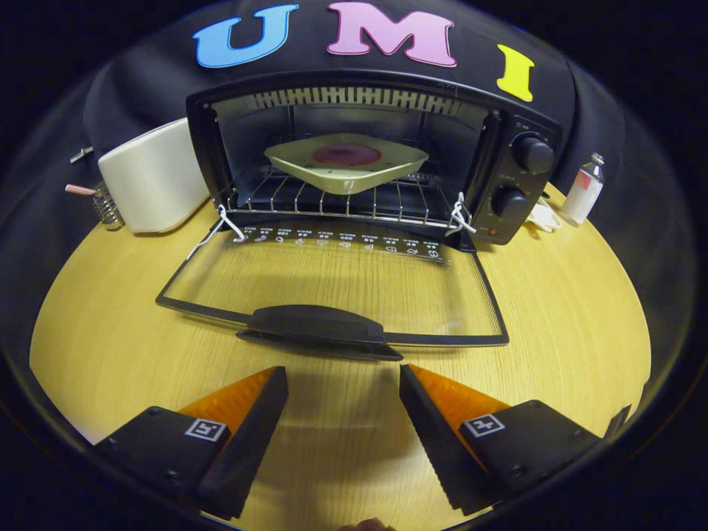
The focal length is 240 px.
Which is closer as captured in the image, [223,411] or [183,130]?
[223,411]

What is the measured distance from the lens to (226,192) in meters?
0.220

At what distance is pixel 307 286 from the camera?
0.687 feet

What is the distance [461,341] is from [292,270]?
6.34 inches

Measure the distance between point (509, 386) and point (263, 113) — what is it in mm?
417

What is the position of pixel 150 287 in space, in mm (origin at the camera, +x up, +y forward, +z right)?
(-26, 196, -223)

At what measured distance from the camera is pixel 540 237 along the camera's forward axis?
293 mm

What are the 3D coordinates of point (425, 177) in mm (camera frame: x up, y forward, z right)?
(130, 282, 92)

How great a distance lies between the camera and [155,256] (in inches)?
9.08

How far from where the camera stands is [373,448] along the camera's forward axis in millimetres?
114

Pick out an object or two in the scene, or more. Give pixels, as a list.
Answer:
- dish (345, 164)
- rack (332, 199)
- toaster oven (377, 159)
- table (561, 309)

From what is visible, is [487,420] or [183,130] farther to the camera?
[183,130]

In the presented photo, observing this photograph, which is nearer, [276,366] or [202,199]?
[276,366]

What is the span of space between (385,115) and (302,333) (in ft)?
1.128

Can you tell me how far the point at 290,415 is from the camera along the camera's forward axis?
0.129m

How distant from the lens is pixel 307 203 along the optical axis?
0.813 feet

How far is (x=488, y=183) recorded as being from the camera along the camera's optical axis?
18.0cm

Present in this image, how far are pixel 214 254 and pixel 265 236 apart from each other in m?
0.062
